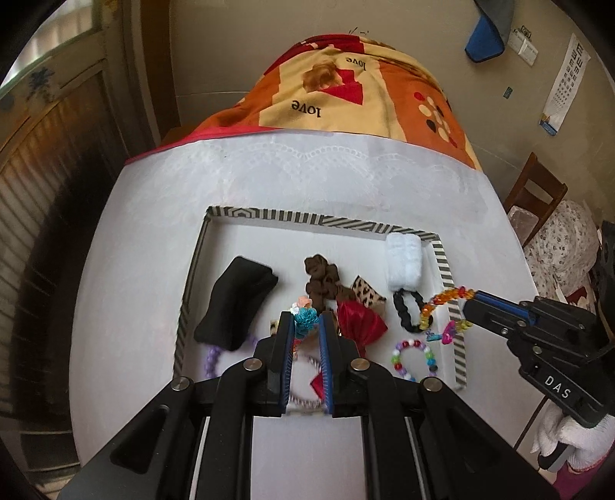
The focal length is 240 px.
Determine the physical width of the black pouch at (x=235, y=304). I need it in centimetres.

5.3 cm

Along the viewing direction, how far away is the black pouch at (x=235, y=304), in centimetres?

22.2 cm

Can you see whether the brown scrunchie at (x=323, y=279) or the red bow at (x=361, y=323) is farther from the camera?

the brown scrunchie

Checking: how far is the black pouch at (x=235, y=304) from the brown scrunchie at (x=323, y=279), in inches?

4.0 in

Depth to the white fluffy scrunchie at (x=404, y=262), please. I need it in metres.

0.281 m

